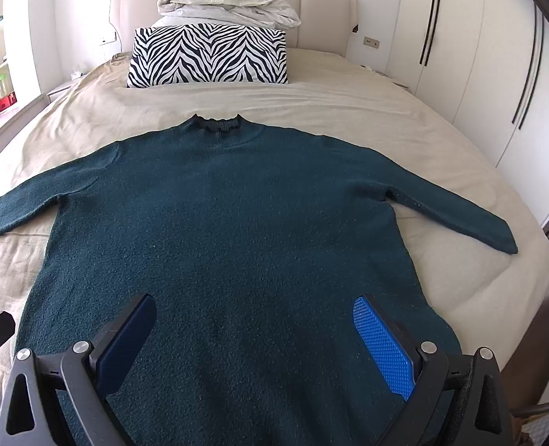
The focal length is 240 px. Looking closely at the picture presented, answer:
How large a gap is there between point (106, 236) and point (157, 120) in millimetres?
316

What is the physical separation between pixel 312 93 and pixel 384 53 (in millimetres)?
1815

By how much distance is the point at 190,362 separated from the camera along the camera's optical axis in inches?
6.37

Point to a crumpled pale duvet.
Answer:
(230, 7)

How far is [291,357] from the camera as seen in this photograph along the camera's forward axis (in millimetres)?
183

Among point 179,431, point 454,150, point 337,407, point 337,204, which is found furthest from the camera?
point 454,150

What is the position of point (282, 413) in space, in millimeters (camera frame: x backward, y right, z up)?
(-147, 10, -149)

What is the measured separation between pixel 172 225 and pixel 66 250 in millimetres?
145

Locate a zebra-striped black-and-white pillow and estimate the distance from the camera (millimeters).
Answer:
(206, 55), 668 millimeters

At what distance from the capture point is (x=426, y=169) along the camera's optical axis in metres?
0.438

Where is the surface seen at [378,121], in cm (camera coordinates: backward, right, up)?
(-56.5, 28.0, 26.8)

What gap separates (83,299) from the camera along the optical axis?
17.7 centimetres

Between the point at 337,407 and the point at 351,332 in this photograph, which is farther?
the point at 351,332

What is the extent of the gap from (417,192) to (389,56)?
217.0cm

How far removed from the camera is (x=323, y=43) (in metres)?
1.469

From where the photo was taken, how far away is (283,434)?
0.443 feet

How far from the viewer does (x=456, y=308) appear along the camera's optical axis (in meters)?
0.231

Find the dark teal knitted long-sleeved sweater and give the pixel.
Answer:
[230, 249]

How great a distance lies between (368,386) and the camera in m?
0.167

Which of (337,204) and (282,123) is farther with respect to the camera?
(282,123)

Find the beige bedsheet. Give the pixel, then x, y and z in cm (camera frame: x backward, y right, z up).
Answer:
(359,105), at (-63.0, 25.5, 34.6)
